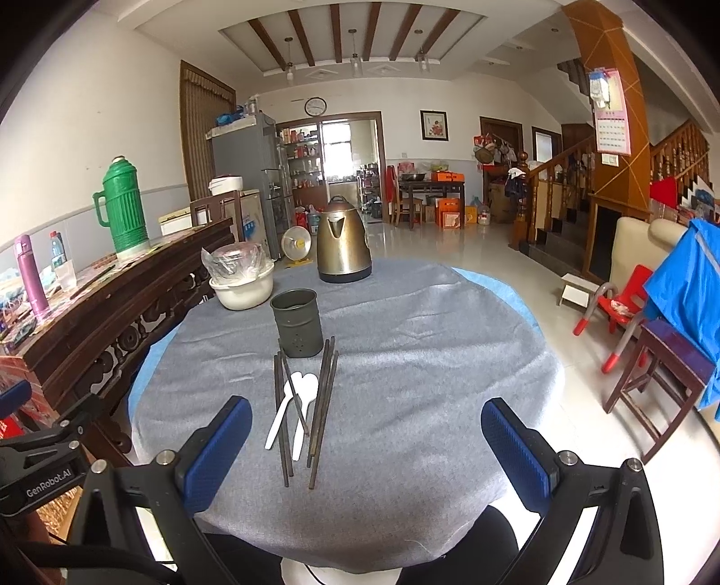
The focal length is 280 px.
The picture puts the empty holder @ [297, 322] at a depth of 37.1 cm.
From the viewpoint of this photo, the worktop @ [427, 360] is 37.9 cm away.
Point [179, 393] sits 34.6 cm from the camera.
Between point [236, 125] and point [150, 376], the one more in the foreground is point [150, 376].
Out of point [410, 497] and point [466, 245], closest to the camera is point [410, 497].
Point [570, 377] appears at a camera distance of 97.4 cm.
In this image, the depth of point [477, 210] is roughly 345.5 cm.
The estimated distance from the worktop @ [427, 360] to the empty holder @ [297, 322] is 18.8 cm.
